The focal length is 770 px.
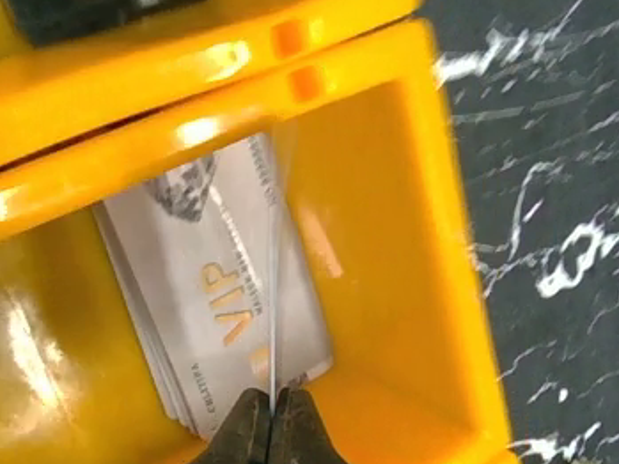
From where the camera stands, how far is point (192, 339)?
0.233 m

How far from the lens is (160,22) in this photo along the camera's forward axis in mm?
207

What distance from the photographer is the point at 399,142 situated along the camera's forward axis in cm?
18.3

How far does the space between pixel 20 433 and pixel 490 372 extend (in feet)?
0.437

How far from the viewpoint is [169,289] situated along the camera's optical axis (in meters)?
0.226

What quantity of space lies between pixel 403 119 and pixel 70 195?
0.256 feet

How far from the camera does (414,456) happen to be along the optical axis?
0.666 ft

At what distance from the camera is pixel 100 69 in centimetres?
14.1

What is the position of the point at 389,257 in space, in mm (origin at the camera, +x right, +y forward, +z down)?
(22, 209, 7)

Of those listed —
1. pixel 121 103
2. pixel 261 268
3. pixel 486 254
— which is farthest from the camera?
pixel 486 254

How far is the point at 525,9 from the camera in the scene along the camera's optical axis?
0.299 m

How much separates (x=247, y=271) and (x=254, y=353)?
0.027 metres

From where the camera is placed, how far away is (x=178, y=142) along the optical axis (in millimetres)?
148

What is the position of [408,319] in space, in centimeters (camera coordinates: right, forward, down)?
(2.8, 21.3, 2.5)

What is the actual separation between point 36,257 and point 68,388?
40mm

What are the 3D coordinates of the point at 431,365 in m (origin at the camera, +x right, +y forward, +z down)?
(0.034, 0.211, 0.037)

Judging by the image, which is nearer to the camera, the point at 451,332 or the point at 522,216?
the point at 451,332

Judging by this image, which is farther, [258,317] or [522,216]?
[522,216]

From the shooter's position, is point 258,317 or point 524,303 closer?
point 258,317

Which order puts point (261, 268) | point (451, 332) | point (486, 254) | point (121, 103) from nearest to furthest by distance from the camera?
point (121, 103)
point (451, 332)
point (261, 268)
point (486, 254)

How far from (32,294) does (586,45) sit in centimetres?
23.6

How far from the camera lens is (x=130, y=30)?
0.194 metres

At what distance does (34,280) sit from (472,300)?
119 millimetres
